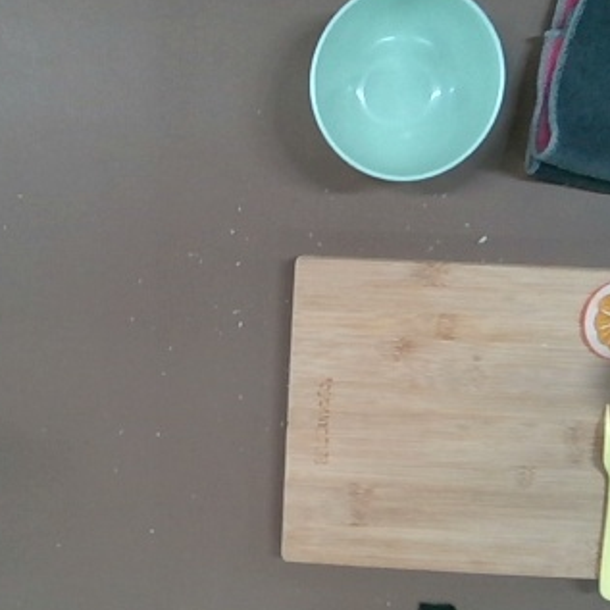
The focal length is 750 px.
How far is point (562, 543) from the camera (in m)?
0.563
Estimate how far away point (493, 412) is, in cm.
54.2
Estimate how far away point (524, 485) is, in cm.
55.4
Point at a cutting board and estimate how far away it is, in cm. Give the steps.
Location: (508, 414)
Edges: (515, 574), (530, 266)
Size in the image = √((530 − 515)² + (574 − 266)²) = 308 px
Actual size ≈ 23.7 cm
Depth = focal length × actual size / size in the image = 750 × 23.7 / 308 = 57.7 cm
